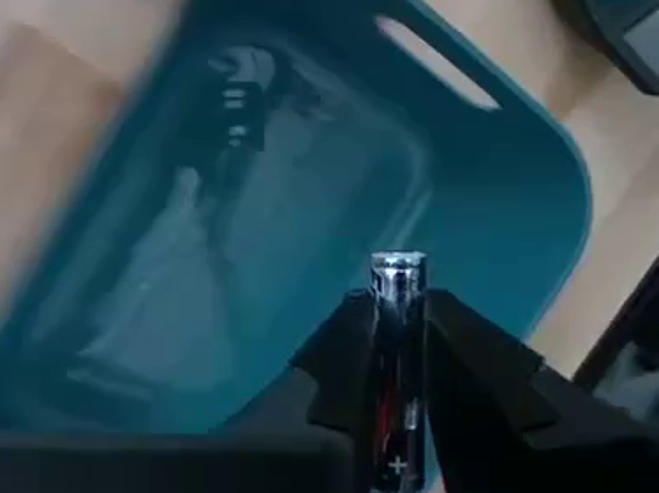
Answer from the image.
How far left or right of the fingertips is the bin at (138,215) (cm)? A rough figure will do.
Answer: 9 centimeters to the left
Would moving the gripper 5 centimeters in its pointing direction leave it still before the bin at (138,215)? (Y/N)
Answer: Y
